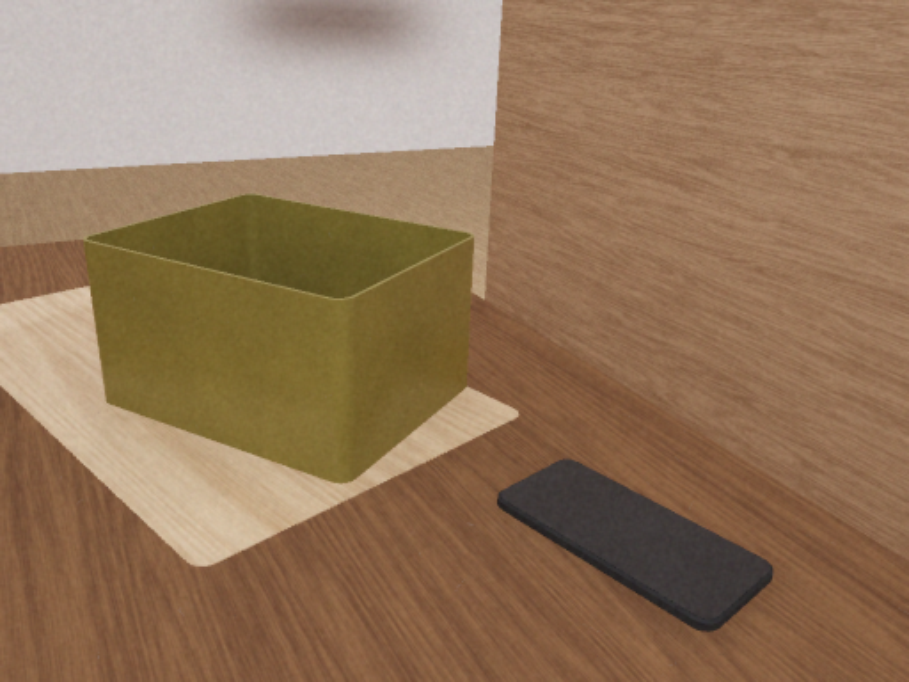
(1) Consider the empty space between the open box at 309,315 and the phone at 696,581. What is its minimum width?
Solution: roughly 92 millimeters
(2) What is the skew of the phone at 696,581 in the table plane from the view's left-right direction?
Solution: roughly 47°
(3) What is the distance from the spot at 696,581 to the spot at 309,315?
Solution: roughly 272 millimeters
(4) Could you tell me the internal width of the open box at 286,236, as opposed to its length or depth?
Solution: roughly 178 millimeters
